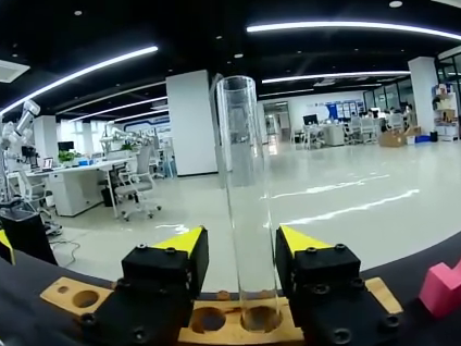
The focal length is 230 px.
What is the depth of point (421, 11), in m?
2.624
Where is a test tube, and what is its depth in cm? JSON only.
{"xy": [245, 197], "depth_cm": 9.4}
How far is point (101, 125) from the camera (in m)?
5.221
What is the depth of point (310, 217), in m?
2.281
